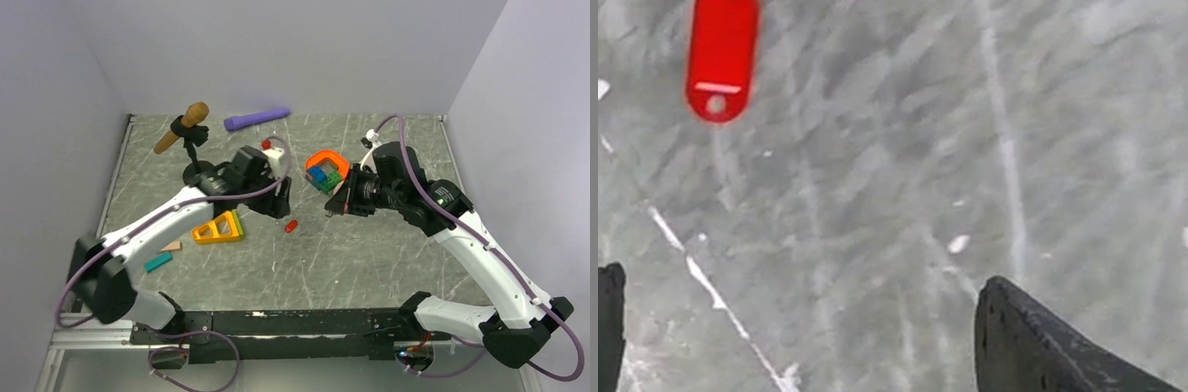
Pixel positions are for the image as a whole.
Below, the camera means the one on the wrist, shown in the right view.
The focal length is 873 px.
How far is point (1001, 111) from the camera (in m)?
0.328
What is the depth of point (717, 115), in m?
0.297
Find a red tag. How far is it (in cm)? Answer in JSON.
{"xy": [721, 47], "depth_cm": 29.3}
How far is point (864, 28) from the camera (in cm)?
30.8
